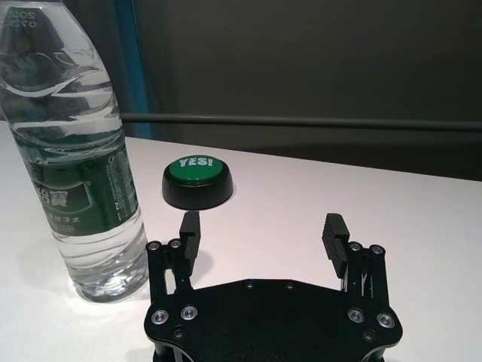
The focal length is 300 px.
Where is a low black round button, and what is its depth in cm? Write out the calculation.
Position in the image: (198, 180)
Opposite edges: (163, 182), (232, 182)
Size in pixels = 232 - 163 = 69 px
Real size ≈ 8.1 cm
Depth = focal length × real size / size in pixels = 300 × 8.1 / 69 = 35.2 cm
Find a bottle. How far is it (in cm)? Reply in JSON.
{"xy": [59, 103], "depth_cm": 15.7}
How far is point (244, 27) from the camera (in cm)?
82.0
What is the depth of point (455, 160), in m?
0.926
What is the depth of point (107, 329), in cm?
21.5
